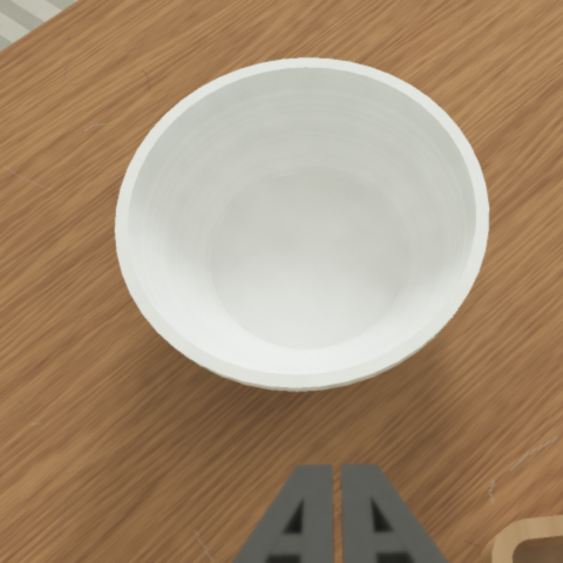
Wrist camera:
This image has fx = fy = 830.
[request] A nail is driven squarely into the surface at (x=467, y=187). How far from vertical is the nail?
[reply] 78°
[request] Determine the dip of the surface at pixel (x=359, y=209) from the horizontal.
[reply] 0°
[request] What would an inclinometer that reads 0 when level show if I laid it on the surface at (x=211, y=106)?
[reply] 78°
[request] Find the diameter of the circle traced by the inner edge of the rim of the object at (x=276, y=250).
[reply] 0.11 m
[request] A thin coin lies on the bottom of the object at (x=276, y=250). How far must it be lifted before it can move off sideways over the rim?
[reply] 0.03 m
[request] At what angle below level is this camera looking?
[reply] 65°
